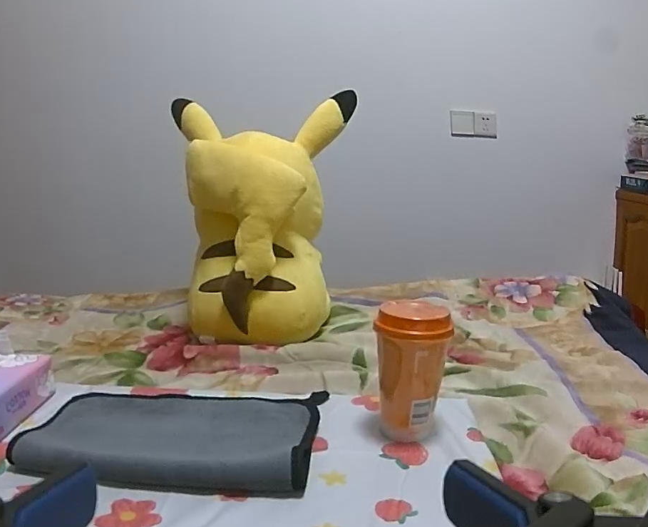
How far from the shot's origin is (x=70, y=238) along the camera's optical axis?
185.4 centimetres

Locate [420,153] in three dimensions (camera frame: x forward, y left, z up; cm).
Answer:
(179.6, -33.5, 38.5)

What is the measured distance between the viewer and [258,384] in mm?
698

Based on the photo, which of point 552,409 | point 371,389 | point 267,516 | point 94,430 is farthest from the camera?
point 371,389

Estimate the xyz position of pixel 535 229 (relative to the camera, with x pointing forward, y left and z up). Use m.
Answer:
(1.831, -0.775, 0.143)

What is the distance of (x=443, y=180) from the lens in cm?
181.0

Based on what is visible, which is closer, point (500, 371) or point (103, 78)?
point (500, 371)

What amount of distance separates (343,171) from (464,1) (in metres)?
0.784

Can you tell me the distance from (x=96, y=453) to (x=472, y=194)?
1.620 metres

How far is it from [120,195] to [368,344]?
4.377ft

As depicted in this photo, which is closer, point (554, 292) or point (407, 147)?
point (554, 292)

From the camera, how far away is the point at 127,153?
5.894 feet

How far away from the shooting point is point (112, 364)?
2.510ft

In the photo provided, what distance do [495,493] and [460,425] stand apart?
0.487 metres

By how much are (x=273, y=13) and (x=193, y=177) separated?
1.163 meters

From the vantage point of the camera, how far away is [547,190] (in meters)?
1.801

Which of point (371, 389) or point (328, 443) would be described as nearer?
point (328, 443)

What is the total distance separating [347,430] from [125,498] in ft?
0.799

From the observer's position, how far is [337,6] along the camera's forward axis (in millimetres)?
1706

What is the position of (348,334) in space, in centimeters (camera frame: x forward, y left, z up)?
(86.0, -4.0, -11.6)

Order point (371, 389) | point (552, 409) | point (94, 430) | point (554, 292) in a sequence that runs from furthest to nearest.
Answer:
1. point (554, 292)
2. point (371, 389)
3. point (552, 409)
4. point (94, 430)

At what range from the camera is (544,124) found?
69.12 inches

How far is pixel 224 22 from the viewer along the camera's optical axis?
67.43 inches
